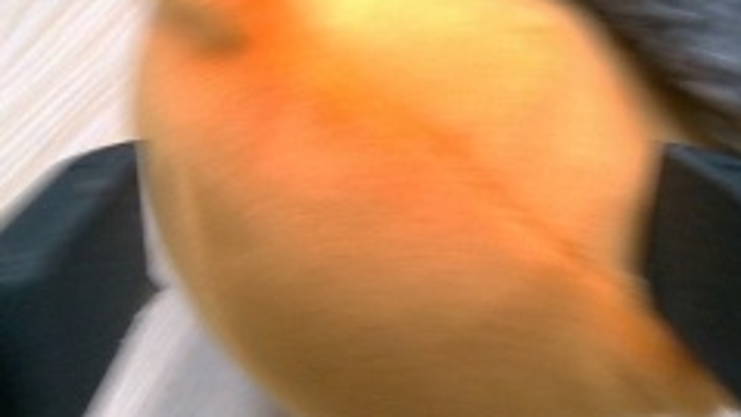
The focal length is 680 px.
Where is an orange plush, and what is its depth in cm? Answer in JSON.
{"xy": [403, 122], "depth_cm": 8.4}
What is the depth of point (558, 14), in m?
0.093
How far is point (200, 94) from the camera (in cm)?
9.1
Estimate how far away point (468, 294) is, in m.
0.083
